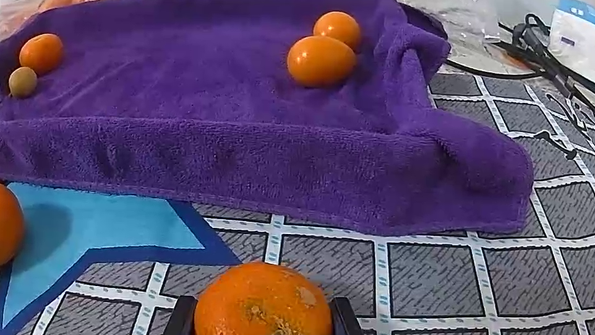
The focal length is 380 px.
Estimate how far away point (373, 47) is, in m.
0.241
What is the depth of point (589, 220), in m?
0.136
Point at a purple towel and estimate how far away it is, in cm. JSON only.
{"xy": [174, 97], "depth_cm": 21.9}
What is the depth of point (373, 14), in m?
0.259
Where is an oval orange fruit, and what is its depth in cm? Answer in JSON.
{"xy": [260, 321], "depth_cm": 9.2}
